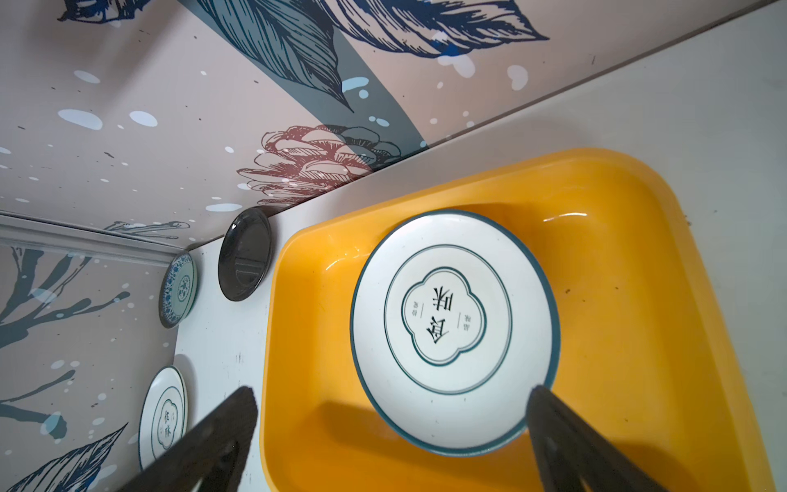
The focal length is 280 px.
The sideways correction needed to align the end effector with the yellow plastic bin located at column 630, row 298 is 18 centimetres right.
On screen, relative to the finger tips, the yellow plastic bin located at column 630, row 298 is higher.
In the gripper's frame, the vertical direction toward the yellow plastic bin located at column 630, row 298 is down.
